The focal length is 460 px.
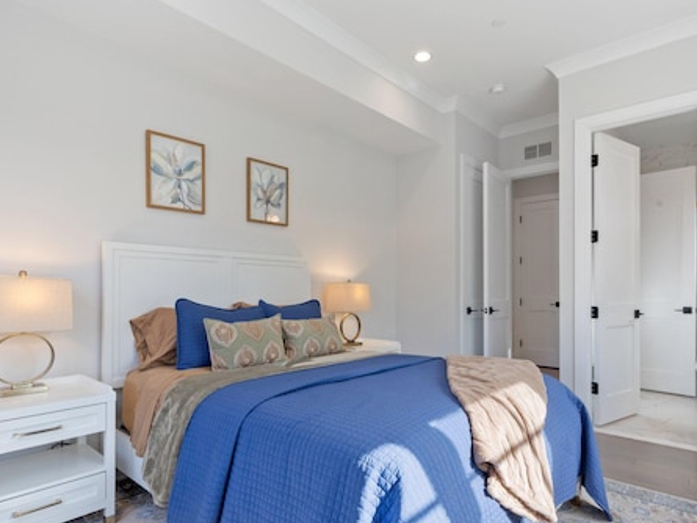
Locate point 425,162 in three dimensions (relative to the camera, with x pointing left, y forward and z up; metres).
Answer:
(-0.77, 4.63, 0.98)

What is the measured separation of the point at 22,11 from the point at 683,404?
5747 mm

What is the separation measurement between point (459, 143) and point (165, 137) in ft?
8.87

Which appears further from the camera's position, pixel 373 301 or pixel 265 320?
pixel 373 301

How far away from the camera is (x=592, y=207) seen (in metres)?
3.59

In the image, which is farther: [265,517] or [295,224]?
[295,224]

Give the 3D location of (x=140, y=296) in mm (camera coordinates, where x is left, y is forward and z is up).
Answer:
(1253, 2799, -218)

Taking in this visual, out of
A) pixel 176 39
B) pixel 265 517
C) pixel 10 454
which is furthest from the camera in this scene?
pixel 176 39

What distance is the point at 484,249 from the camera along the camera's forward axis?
14.1ft

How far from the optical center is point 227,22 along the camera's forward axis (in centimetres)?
269

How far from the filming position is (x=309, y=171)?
4.00 meters

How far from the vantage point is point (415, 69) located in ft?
12.7

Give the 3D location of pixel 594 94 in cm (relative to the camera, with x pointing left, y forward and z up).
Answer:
(-191, 361, 129)

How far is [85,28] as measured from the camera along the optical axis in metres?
2.67

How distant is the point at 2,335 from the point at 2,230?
52cm

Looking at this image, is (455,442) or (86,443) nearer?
(455,442)

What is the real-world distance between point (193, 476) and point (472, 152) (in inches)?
157

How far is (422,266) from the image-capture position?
4.60 m

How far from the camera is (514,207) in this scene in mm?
6416

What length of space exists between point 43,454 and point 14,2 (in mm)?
2274

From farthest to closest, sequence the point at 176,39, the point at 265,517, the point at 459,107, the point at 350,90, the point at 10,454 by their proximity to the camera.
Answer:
the point at 459,107, the point at 350,90, the point at 176,39, the point at 10,454, the point at 265,517

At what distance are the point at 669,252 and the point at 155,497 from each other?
17.0 ft

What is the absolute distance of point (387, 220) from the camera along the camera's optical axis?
15.5 feet
